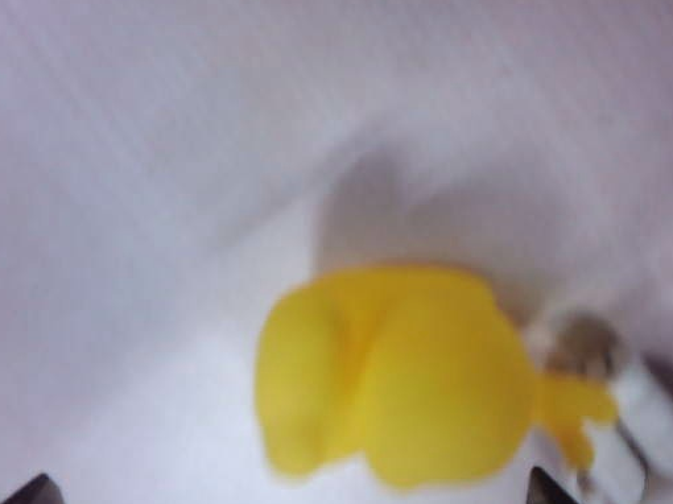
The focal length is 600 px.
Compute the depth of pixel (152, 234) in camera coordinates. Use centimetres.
13.7 centimetres

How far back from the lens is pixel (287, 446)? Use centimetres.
10.6 centimetres

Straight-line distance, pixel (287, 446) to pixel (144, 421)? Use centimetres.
6.3 centimetres

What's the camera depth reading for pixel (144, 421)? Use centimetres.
15.4 centimetres

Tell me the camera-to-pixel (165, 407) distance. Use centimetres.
15.1 centimetres

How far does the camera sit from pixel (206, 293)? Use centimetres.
13.9 centimetres

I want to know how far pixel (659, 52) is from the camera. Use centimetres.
10.7 centimetres

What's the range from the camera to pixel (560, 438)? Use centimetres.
10.6 centimetres

